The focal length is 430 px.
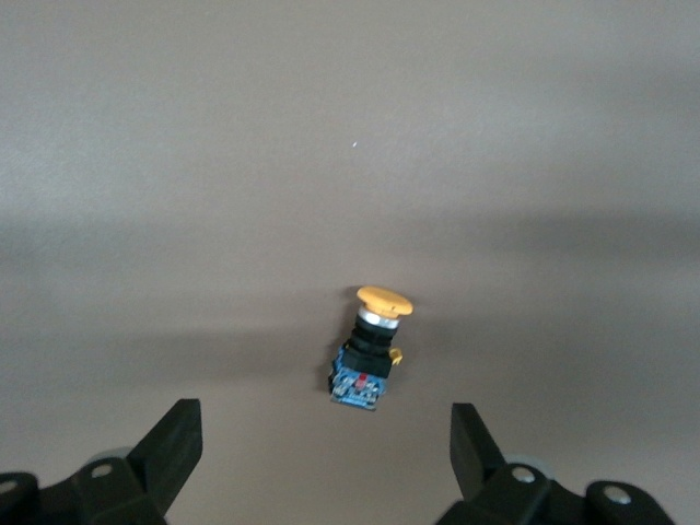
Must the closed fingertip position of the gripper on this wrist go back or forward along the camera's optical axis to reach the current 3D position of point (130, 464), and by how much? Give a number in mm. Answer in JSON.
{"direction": "back", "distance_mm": 50}

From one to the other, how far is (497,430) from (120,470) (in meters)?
0.295

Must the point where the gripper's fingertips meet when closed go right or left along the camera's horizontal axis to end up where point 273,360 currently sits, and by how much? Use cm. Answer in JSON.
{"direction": "left", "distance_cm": 4.6}

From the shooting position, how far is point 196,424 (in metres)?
0.149

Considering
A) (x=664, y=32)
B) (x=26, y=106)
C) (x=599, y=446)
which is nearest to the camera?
(x=26, y=106)

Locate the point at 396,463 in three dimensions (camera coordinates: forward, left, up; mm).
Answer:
(327, -33, -152)

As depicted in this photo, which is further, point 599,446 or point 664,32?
point 599,446

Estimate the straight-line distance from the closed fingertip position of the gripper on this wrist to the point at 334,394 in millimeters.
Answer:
124

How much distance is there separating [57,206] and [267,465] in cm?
22.7

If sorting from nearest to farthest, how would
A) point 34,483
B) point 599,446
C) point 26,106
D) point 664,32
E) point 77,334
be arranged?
1. point 34,483
2. point 26,106
3. point 77,334
4. point 664,32
5. point 599,446

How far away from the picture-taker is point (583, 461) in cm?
35.0

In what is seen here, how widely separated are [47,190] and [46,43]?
8.6cm

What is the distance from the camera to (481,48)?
28.4 cm

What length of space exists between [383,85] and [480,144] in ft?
0.259

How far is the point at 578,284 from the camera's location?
12.75 inches

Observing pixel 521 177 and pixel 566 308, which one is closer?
pixel 521 177

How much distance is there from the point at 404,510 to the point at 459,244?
21.4 centimetres

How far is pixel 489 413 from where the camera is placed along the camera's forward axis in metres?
0.331

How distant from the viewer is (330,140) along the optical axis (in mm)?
281

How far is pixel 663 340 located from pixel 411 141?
0.264m

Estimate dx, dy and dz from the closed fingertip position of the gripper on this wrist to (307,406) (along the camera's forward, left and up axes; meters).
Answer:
(0.145, 0.023, -0.040)

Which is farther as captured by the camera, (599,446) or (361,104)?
(599,446)

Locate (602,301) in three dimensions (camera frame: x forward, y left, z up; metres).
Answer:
(0.329, -0.194, -0.027)

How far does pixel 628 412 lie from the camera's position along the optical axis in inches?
13.73

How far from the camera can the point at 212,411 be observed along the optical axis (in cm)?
30.0

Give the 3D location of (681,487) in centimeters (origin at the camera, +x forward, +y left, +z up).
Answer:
(36.8, -28.6, -19.2)

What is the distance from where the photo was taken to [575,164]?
1.009ft
